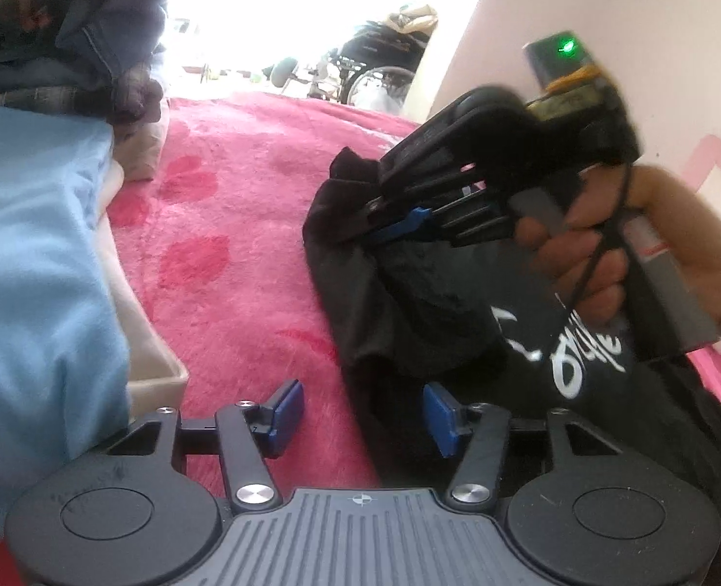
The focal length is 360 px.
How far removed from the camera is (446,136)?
144 millimetres

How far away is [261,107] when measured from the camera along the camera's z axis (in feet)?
1.408

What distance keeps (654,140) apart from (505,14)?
0.884m

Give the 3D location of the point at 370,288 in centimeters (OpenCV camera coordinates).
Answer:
(0.6, -0.2, 20.0)

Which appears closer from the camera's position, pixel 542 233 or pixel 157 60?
pixel 542 233

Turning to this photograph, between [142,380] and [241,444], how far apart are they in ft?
0.190

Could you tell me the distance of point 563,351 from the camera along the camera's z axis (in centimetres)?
23.3

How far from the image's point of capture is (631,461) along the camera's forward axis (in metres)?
0.060

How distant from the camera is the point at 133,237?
0.199 m

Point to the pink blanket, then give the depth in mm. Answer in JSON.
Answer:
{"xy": [245, 255], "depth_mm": 220}

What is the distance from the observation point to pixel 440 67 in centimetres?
146.0

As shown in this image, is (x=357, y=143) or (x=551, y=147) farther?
(x=357, y=143)

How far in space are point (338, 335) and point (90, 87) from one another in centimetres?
24.1

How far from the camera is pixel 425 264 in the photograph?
25.9 centimetres

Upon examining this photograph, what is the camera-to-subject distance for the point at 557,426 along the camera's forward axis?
3.28 inches

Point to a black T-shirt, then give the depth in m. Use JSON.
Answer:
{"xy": [425, 304], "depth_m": 0.223}

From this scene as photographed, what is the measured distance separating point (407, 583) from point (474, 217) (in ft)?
0.664

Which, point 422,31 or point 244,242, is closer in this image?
point 244,242

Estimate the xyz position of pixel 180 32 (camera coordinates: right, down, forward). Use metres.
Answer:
(-0.867, -1.267, 1.273)

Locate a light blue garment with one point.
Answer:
(36, 275)
